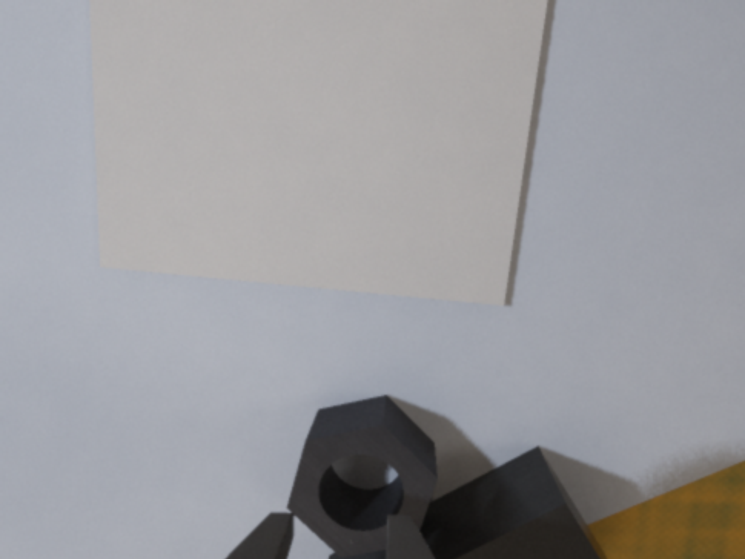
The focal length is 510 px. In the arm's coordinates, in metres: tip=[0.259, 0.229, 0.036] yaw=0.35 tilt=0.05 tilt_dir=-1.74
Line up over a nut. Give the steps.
Nut: at (347, 504)
Spot straight below the gripper: (359, 434)
Gap right in the picture: about -0.002 m
Gap up in the picture: about -0.015 m
Picture right, in the arm's axes = (cos(yaw), sin(yaw)) = (cos(0.35), sin(0.35)) = (0.939, 0.343)
Picture up, in the arm's axes = (-sin(yaw), cos(yaw)) = (-0.343, 0.939)
Move = gap right * picture right + gap up * picture up = -0.002 * (0.939, 0.343) + (-0.015) * (-0.343, 0.939) = (0.003, -0.015) m
New position = tip + move = (0.259, 0.229) + (0.003, -0.015) = (0.262, 0.214) m
Distance to move = sqrt(0.003^2 + (-0.015)^2) = 0.015 m
Lined up to begin with (within 0.02 m)? 0.015 < 0.02, so yes
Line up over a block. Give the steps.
Block: at (498, 536)
Spot straight below the gripper: (359, 434)
Gap right in the picture: about 0.034 m
Gap up in the picture: about -0.010 m
Picture right, in the arm's axes = (cos(yaw), sin(yaw)) = (cos(0.35), sin(0.35)) = (0.939, 0.343)
Picture up, in the arm's axes = (-sin(yaw), cos(yaw)) = (-0.343, 0.939)
Move = gap right * picture right + gap up * picture up = 0.034 * (0.939, 0.343) + (-0.010) * (-0.343, 0.939) = (0.035, 0.002) m
New position = tip + move = (0.259, 0.229) + (0.035, 0.002) = (0.294, 0.231) m
Distance to move = sqrt(0.035^2 + 0.002^2) = 0.035 m
Lined up to begin with (within 0.02 m)? 0.035 >= 0.02, so no
